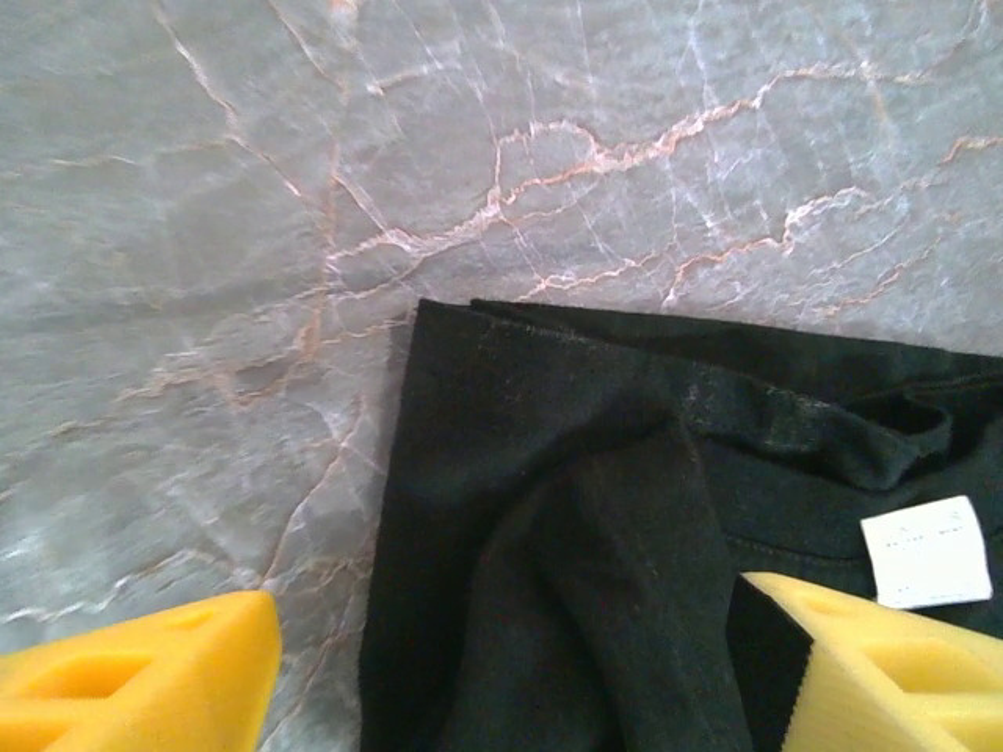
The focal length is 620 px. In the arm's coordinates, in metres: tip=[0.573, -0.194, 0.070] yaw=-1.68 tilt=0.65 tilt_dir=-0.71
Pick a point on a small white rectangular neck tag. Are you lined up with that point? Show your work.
Small white rectangular neck tag: at (928, 552)
Going straight down, the gripper lands at: (420, 548)
Offset right in the picture ≈ 0.125 m
Offset up in the picture ≈ -0.007 m
Picture right, in the arm's axes = (cos(yaw), sin(yaw)) = (cos(-1.68), sin(-1.68)) = (-0.109, -0.994)
Picture up, in the arm's axes = (-sin(yaw), cos(yaw)) = (0.994, -0.109)
Move = offset right * picture right + offset up * picture up = 0.125 * (-0.109, -0.994) + (-0.007) * (0.994, -0.109) = (-0.021, -0.123) m
Goal = tip + move = (0.573, -0.194) + (-0.021, -0.123) = (0.552, -0.317) m
Length of the move = sqrt((-0.021)^2 + (-0.123)^2) = 0.125 m
Lined up (within 0.02 m)? 0.125 >= 0.02, so no
